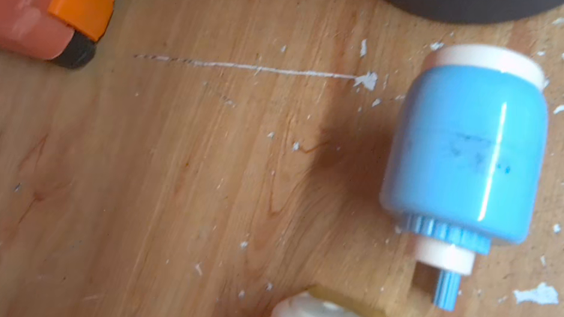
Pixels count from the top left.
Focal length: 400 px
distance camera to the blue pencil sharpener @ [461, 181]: 14.1 cm.
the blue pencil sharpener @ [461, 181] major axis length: 11.5 cm.
